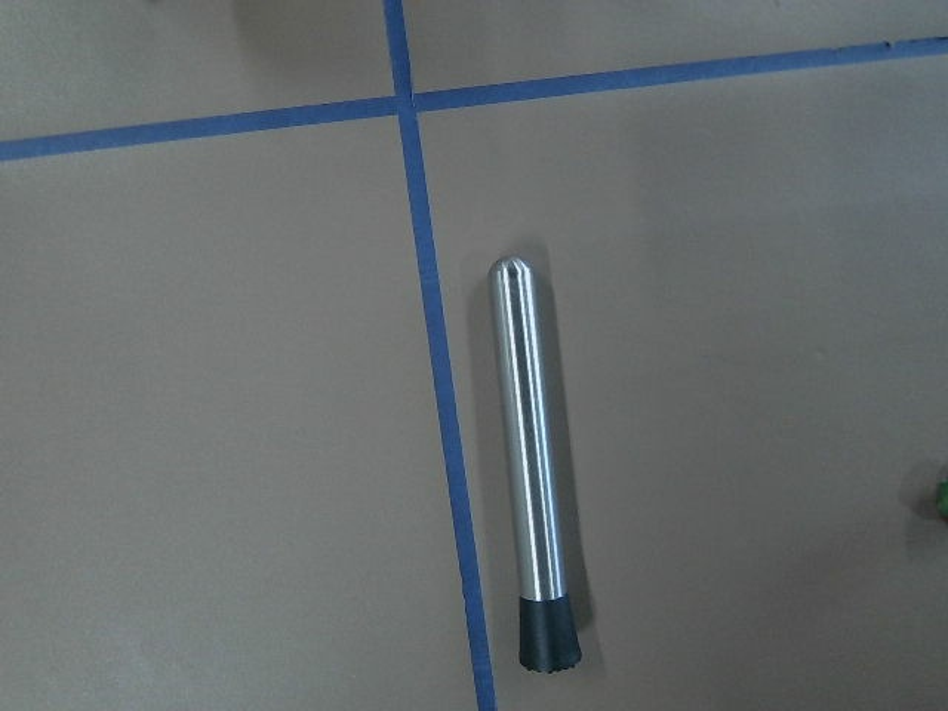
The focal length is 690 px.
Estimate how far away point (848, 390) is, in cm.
37.6
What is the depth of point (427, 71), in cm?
35.9
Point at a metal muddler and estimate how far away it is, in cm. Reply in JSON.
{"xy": [548, 630], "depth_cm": 35.1}
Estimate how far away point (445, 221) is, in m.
0.362
